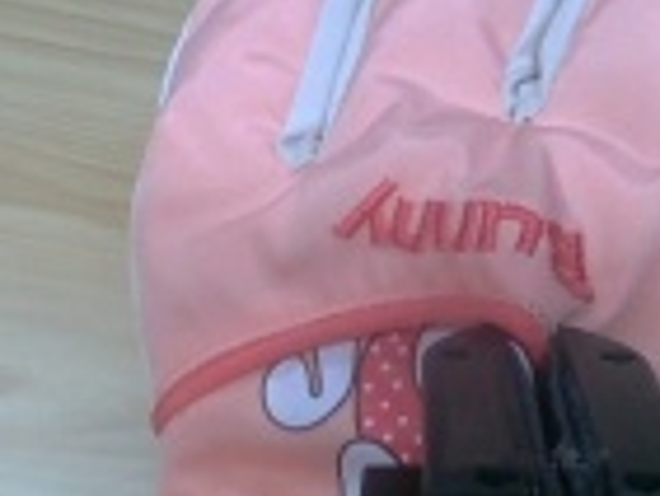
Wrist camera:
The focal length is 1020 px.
please estimate depth for the spot at (x=227, y=423)
~4.8 inches

how far away is the spot at (x=409, y=245) from the camera in this shot
~4.8 inches

How far away from the viewer does the spot at (x=53, y=395) sit?
~9.8 inches

Does the spot at (x=175, y=231) sit beyond the 9 inches mark from the camera? (yes/no)
no

The spot at (x=390, y=236) or the spot at (x=517, y=446): which one is nearer the camera?
the spot at (x=517, y=446)

Camera distance of the spot at (x=573, y=437)?
~3.5 inches

